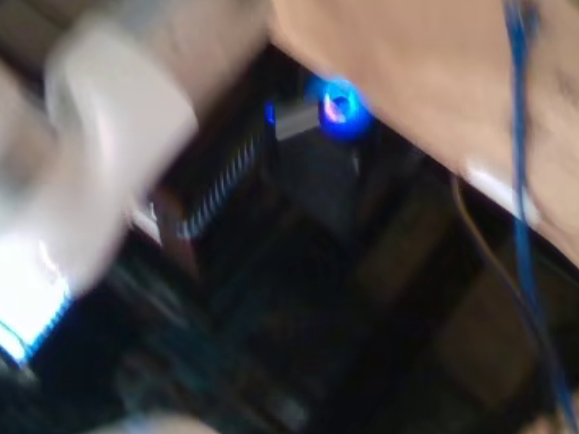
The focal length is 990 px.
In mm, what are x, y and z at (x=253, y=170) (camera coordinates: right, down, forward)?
(-79, -102, 2178)

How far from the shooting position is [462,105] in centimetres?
62.3

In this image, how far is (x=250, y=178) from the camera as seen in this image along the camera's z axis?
220.6cm

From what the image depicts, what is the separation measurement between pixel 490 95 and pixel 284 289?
2534 mm

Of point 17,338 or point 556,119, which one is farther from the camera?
point 17,338

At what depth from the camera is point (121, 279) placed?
114.89 inches

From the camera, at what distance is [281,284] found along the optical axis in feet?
10.20

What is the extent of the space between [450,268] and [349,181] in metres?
1.02

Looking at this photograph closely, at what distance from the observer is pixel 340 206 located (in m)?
2.22

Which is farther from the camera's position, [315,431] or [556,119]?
[315,431]

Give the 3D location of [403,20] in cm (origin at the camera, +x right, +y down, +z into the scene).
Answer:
(6.9, -11.9, 59.6)

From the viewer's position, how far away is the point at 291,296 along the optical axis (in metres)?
3.10

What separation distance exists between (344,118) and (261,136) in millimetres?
254

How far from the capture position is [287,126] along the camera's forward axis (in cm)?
208.1

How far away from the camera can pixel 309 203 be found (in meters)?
2.29

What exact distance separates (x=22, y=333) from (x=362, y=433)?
1124mm

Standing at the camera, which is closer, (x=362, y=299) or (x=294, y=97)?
(x=294, y=97)
